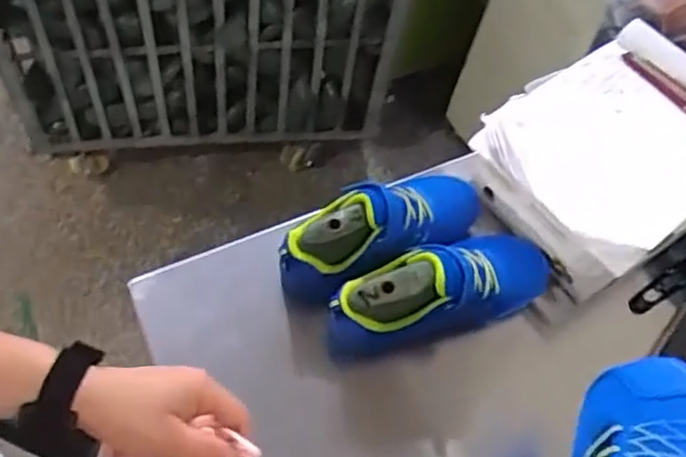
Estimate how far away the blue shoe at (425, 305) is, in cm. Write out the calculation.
Edge pixels: (326, 329), (550, 262)
True size parallel to the image plane ~ 22.7 cm
Apparent size = sqrt((550 - 326)**2 + (329 - 262)**2) = 234 px
Focal length ~ 650 px
Depth = focal length * true size / apparent size = 650 * 22.7 / 234 = 63.1 cm
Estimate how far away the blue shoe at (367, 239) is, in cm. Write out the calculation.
Edge pixels: (280, 278), (472, 186)
True size parallel to the image plane ~ 21.5 cm
Apparent size = sqrt((472 - 280)**2 + (278 - 186)**2) = 213 px
Depth = focal length * true size / apparent size = 650 * 21.5 / 213 = 65.6 cm
